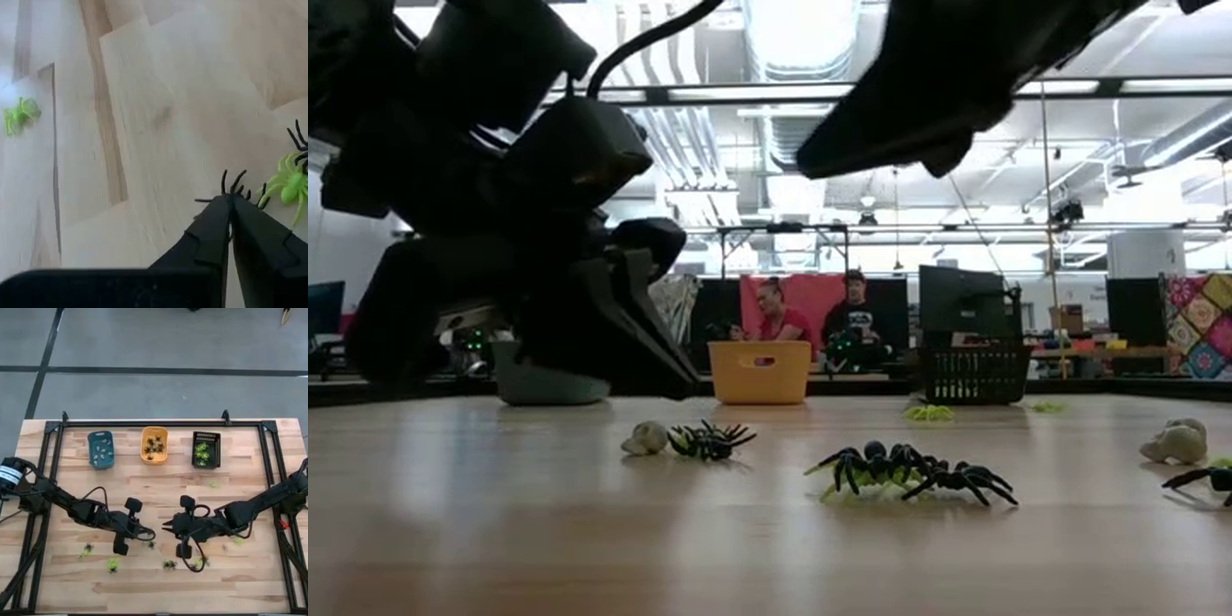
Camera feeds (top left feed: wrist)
Operator: What's farther from the viewpoint: point (175, 88) or point (191, 261)?
Robot: point (175, 88)
Operator: What's farther from the viewpoint: point (121, 266) or point (31, 206)?
Robot: point (31, 206)
Operator: What's farther from the viewpoint: point (45, 168) or point (196, 106)?
Robot: point (45, 168)
Operator: Give me the range from the camera to point (236, 277).
Robot: 4in
Operator: Say how far point (175, 88) is from point (45, 168).
Robot: 4in
Operator: Calculate the distance from point (196, 106) to point (236, 277).
Robot: 4in
